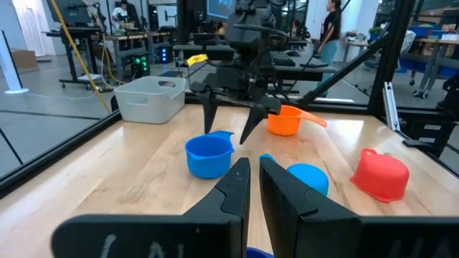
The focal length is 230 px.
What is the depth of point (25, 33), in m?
4.455
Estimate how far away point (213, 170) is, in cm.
37.4
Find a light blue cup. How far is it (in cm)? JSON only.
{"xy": [306, 172], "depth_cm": 34.3}
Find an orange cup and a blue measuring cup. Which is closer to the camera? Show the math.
Orange cup: at (284, 122), depth ≈ 53.5 cm
Blue measuring cup: at (209, 149), depth ≈ 42.0 cm
Depths: 42.0 < 53.5
Closer: blue measuring cup
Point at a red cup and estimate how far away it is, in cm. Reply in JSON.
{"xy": [380, 178], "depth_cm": 34.7}
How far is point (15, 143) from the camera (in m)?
2.171
